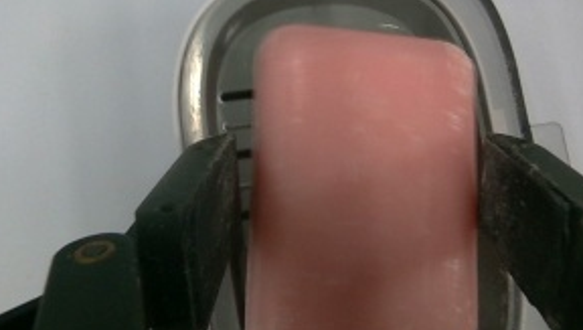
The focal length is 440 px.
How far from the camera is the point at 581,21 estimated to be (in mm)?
153

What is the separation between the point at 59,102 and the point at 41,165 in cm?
2.5

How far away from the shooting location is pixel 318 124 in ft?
0.278

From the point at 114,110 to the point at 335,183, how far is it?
11.7 centimetres

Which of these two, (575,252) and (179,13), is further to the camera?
(179,13)

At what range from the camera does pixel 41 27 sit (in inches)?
6.93

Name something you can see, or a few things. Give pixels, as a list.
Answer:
- oval translucent grey soap dish (197, 73)

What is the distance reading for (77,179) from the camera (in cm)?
17.1

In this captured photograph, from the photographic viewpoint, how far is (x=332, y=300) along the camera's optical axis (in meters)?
0.084

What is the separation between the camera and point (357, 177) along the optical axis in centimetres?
8.4

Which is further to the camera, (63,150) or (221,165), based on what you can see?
(63,150)

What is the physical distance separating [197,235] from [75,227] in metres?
0.119

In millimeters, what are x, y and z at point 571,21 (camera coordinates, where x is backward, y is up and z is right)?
(-154, 54, 105)

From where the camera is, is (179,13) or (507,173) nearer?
(507,173)

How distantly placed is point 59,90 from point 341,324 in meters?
0.145

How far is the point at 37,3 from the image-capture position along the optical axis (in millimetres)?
177

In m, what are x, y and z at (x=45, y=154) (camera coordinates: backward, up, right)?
(-0.173, 0.004, -0.092)

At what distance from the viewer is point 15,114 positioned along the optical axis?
6.90 inches
